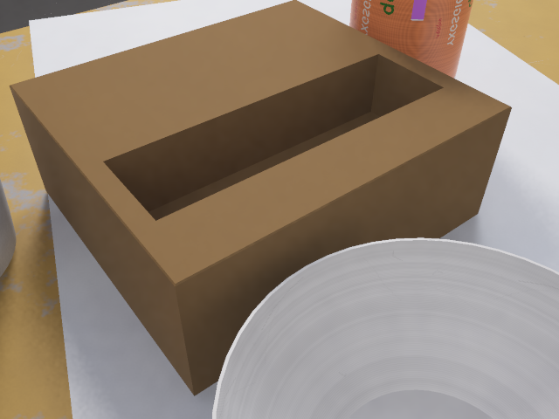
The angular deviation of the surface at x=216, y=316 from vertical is 0°.
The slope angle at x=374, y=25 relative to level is 90°.
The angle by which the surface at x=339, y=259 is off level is 82°.
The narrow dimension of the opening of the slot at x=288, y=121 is 0.041 m.
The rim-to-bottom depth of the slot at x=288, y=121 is 0.033 m.
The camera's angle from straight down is 48°.
